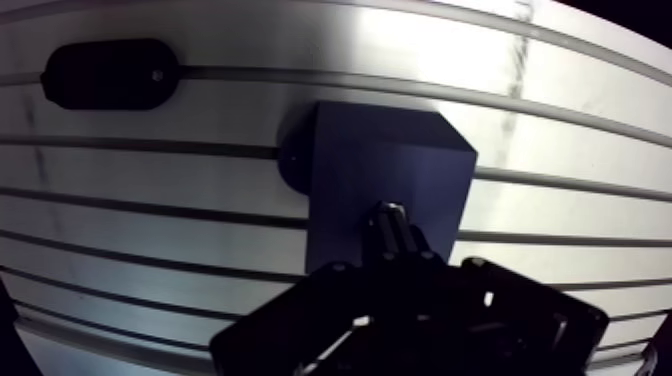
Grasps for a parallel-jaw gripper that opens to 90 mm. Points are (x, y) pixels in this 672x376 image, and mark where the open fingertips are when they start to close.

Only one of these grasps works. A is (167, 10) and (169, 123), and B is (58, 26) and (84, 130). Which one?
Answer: B

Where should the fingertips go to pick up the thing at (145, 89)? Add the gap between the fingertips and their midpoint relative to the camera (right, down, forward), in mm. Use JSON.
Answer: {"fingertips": [[110, 132], [121, 12]], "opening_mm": 82, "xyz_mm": [-134, -76, 214]}

